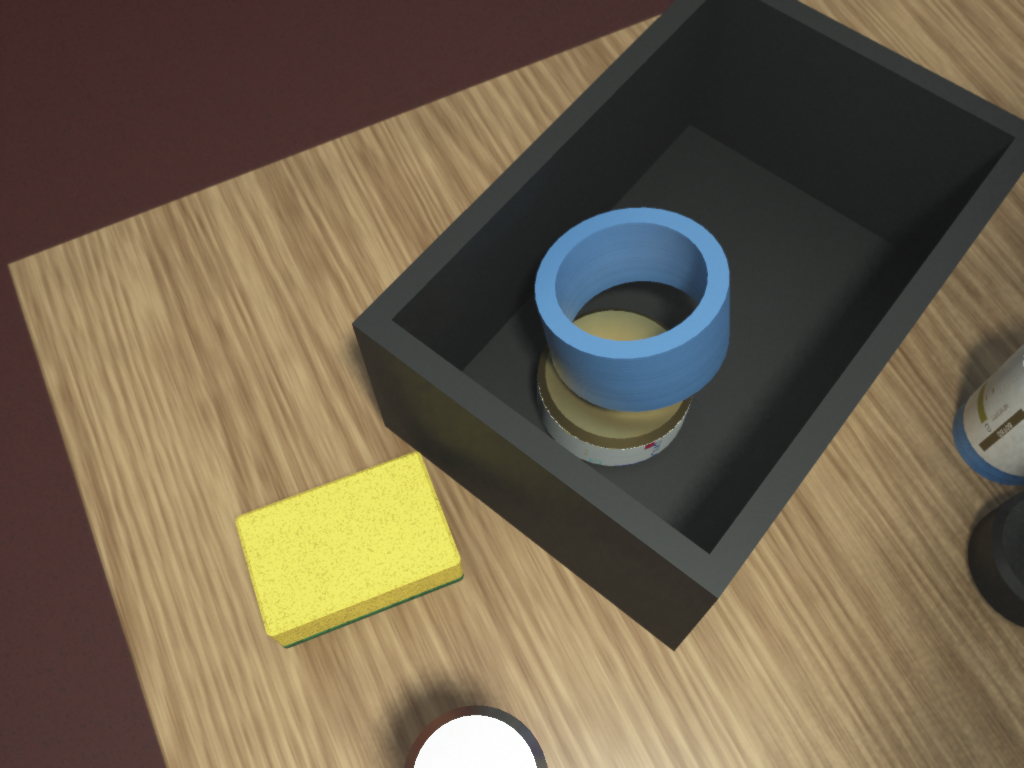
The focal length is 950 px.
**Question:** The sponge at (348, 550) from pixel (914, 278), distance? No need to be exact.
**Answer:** ~30 cm

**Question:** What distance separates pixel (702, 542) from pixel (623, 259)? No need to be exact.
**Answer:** ~16 cm

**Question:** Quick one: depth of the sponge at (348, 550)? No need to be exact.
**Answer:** ~47 cm

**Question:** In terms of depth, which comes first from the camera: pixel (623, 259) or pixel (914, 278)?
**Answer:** pixel (914, 278)

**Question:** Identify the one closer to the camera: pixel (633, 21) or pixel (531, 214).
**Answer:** pixel (531, 214)

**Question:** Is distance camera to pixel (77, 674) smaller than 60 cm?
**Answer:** no

